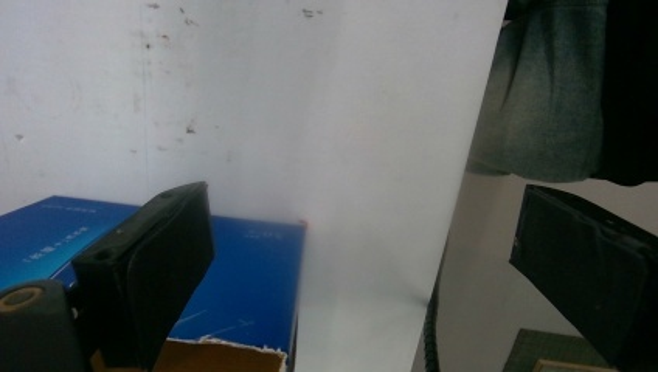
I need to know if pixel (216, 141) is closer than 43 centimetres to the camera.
Yep
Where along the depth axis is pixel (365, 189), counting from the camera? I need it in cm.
32.2 centimetres
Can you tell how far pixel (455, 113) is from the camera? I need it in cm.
30.1 centimetres
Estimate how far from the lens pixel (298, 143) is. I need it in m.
0.308 metres
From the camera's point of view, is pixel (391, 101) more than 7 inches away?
Yep
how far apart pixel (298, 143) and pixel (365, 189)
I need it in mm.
77 millimetres
